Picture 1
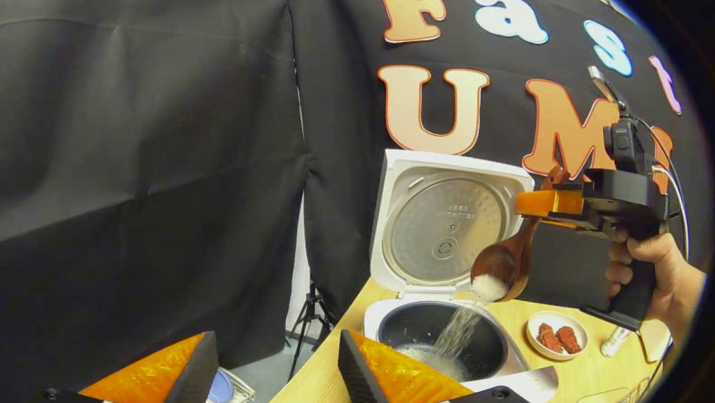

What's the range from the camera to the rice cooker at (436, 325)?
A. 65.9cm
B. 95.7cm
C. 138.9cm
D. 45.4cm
D. 45.4cm
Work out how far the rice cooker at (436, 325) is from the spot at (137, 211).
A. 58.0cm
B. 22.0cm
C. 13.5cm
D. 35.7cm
A. 58.0cm
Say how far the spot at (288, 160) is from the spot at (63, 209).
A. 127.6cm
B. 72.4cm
B. 72.4cm
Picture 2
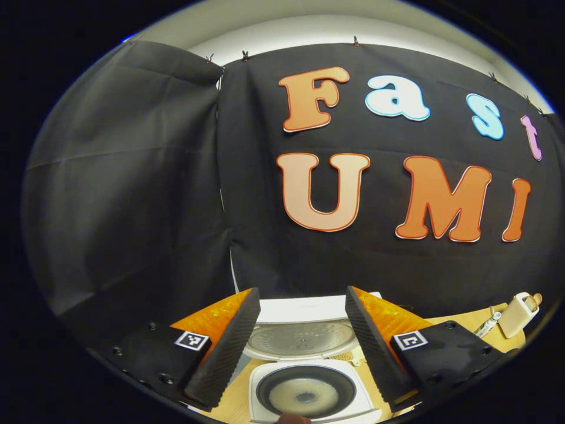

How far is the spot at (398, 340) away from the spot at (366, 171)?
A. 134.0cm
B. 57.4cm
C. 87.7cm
B. 57.4cm
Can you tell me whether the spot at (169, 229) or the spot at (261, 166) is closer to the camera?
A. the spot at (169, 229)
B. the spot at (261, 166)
A. the spot at (169, 229)
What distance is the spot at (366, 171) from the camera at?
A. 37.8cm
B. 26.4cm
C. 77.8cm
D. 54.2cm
D. 54.2cm
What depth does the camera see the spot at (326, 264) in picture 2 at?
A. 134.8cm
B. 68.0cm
B. 68.0cm
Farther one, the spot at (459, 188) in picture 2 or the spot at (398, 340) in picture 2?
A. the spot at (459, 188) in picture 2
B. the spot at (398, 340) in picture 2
A. the spot at (459, 188) in picture 2
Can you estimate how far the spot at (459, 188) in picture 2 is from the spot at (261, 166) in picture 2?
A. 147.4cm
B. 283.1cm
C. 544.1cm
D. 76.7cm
D. 76.7cm
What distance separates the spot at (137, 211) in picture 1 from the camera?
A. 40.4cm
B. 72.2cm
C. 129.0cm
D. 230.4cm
A. 40.4cm
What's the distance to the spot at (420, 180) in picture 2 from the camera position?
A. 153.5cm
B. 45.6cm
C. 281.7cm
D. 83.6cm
B. 45.6cm
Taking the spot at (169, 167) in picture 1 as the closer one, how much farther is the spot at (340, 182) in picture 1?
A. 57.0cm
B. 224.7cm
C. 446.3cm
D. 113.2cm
A. 57.0cm
